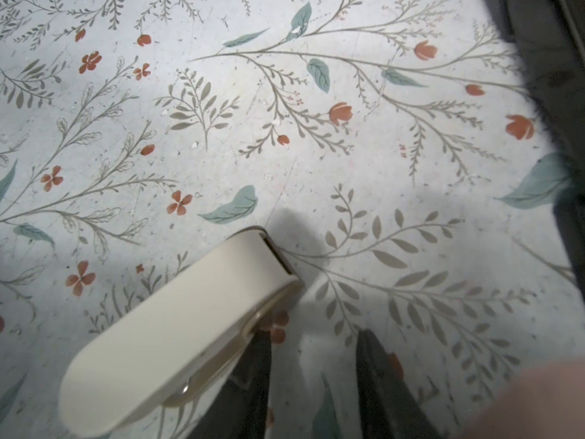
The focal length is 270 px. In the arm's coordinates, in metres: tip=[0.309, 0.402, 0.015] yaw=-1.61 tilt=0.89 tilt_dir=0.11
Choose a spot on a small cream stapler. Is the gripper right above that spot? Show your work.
Small cream stapler: pixel (176, 333)
Where the gripper would land: (314, 344)
Offset right in the picture ~ -0.031 m
Offset up in the picture ~ 0.006 m
Picture right, in the arm's axes = (cos(yaw), sin(yaw)) = (cos(-1.61), sin(-1.61)) = (-0.039, -0.999)
Picture up, in the arm's axes = (-sin(yaw), cos(yaw)) = (0.999, -0.039)
Move = offset right * picture right + offset up * picture up = -0.031 * (-0.039, -0.999) + 0.006 * (0.999, -0.039) = (0.007, 0.031) m
Goal = tip + move = (0.309, 0.402) + (0.007, 0.031) = (0.316, 0.433) m
Length of the move = sqrt(0.007**2 + 0.031**2) = 0.032 m
Lined up (within 0.02 m)? 0.032 >= 0.02, so no
